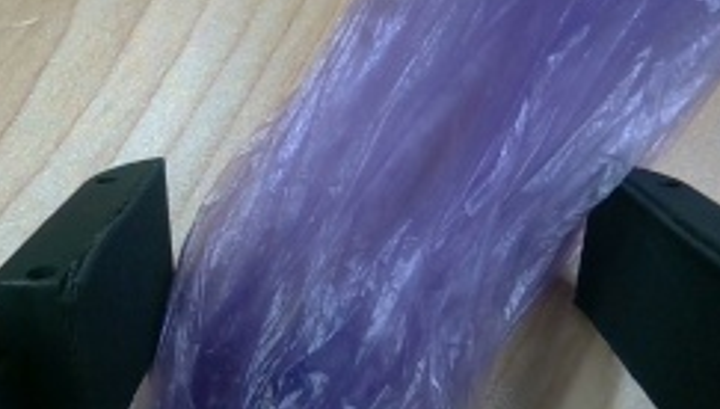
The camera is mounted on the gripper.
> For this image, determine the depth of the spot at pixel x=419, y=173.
The scene depth at the spot at pixel x=419, y=173 is 9.6 cm.
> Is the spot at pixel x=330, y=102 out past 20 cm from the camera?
no
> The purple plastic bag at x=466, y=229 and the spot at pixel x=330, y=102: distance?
The straight-line distance between the purple plastic bag at x=466, y=229 and the spot at pixel x=330, y=102 is 3.0 cm.
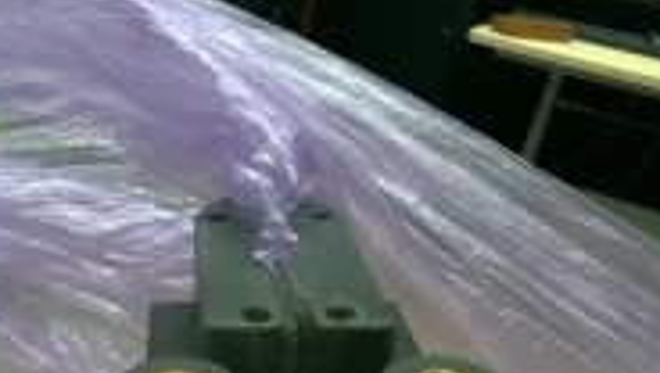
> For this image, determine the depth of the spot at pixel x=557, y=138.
The scene depth at the spot at pixel x=557, y=138 is 203.0 cm.
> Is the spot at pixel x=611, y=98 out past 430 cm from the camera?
no
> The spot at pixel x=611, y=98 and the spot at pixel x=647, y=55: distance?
The straight-line distance between the spot at pixel x=611, y=98 and the spot at pixel x=647, y=55 is 32.3 cm.
